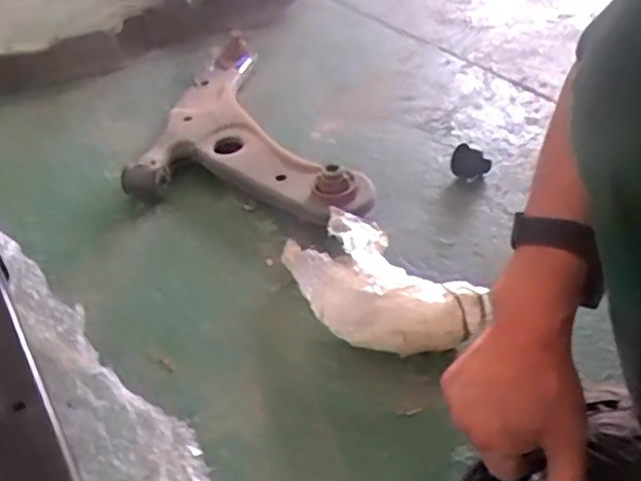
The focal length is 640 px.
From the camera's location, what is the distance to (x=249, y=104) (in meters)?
1.017

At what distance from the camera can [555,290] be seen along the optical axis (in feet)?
1.459

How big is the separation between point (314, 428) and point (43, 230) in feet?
1.466

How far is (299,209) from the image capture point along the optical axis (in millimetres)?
802

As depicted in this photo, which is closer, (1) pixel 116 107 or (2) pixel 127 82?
(1) pixel 116 107

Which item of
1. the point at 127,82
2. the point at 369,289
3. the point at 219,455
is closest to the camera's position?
the point at 219,455

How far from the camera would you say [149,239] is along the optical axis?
2.572 feet

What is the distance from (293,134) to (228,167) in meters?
0.225

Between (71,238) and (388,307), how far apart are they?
1.403ft

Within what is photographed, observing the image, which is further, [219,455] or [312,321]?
[312,321]

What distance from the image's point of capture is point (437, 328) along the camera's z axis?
0.616 metres

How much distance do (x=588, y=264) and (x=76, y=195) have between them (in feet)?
2.185

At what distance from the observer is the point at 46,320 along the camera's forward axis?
0.639 m

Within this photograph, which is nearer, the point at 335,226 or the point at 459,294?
the point at 459,294

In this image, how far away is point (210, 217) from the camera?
0.803 meters

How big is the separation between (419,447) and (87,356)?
1.002ft

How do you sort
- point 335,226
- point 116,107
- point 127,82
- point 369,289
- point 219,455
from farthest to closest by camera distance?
point 127,82, point 116,107, point 335,226, point 369,289, point 219,455

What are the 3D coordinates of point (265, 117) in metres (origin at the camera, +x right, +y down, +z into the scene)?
(-0.089, -0.198, 1.023)

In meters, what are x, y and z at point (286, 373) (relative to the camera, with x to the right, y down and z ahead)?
(-0.035, 0.134, 0.642)

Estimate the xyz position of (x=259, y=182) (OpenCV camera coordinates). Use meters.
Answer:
(-0.080, -0.076, 0.829)

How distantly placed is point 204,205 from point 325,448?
1.197ft

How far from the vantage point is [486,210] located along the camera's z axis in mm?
803

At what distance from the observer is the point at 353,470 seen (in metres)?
0.559
